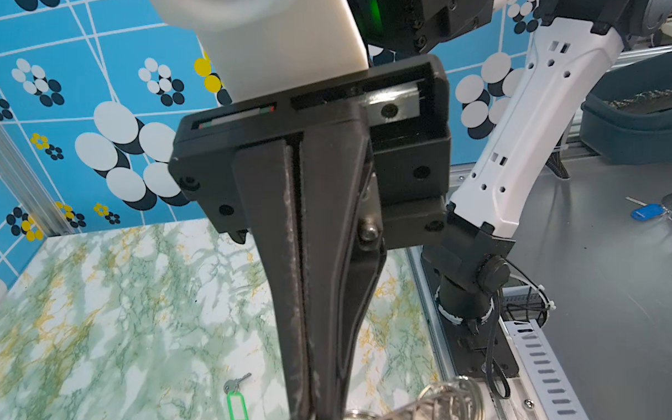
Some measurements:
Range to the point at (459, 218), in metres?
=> Its depth is about 0.426 metres.
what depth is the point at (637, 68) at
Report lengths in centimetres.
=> Looks like 76.4 centimetres.
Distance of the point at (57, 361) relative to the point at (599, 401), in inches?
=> Just about 27.3 inches.
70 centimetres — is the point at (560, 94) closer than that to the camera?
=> Yes
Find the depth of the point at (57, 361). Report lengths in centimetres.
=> It's roughly 48.7 centimetres from the lens.
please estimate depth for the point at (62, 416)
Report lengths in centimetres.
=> 42.6 centimetres, roughly.
